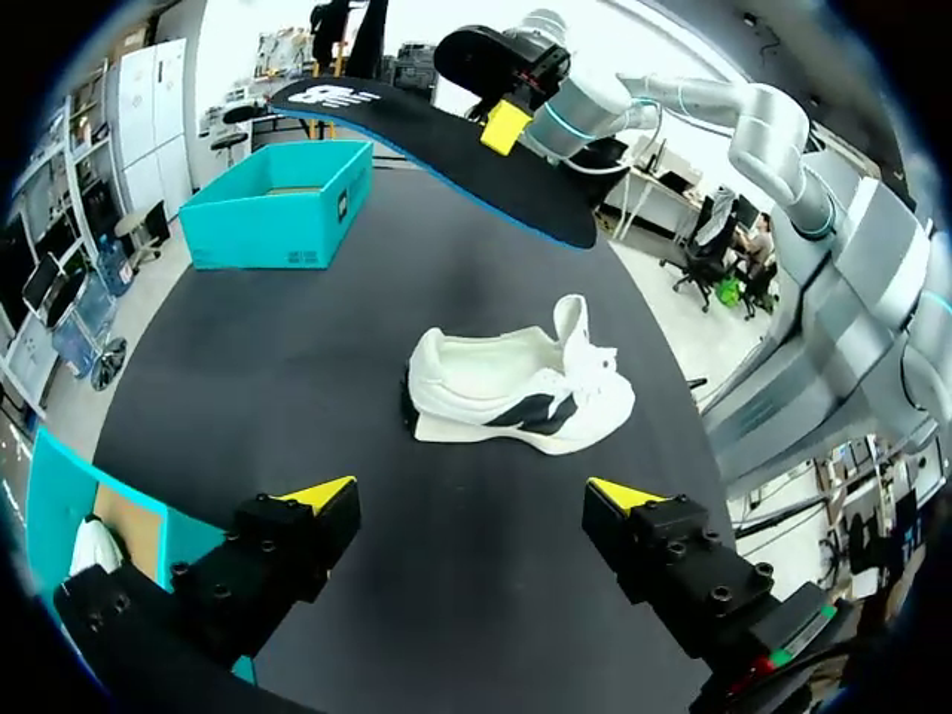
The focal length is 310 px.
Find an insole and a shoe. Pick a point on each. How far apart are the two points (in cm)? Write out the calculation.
Insole: pixel (433, 142), depth ≈ 14.9 cm
Shoe: pixel (521, 390), depth ≈ 29.2 cm
Difference in the image plane ≈ 16.9 cm
Depth difference = 29.2 − 14.9 = 14.3 cm
Straight-line distance = √(difference in the image plane² + depth difference²) = √(16.9² + 14.3²) = 22.1 cm
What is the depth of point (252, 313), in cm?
38.1
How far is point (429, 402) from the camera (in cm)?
29.4
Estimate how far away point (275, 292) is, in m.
0.415
